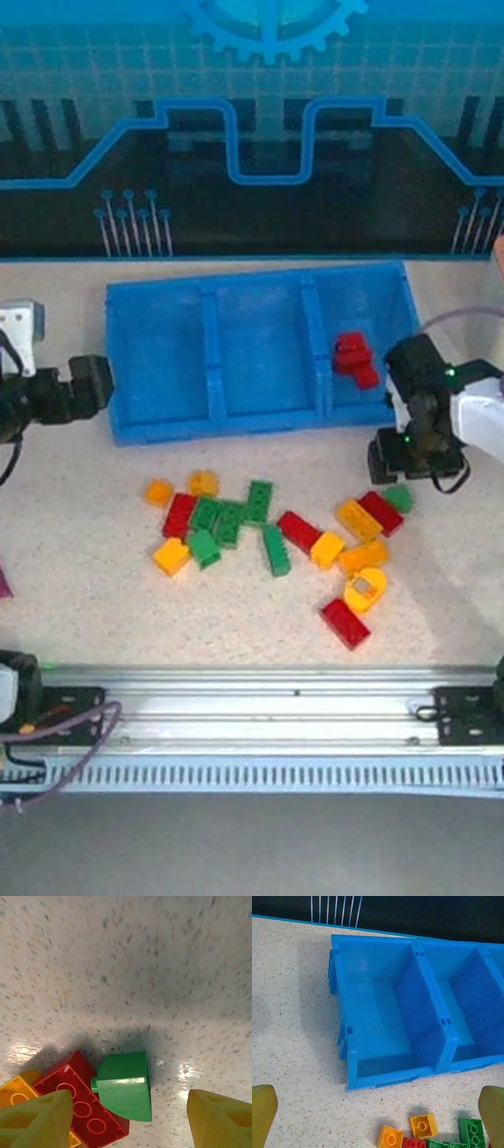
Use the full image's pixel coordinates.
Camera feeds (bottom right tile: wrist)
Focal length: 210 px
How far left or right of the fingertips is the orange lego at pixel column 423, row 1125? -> 7.7 centimeters to the right.
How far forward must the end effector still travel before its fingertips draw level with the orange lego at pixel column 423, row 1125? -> Roughly 14.9 centimeters.
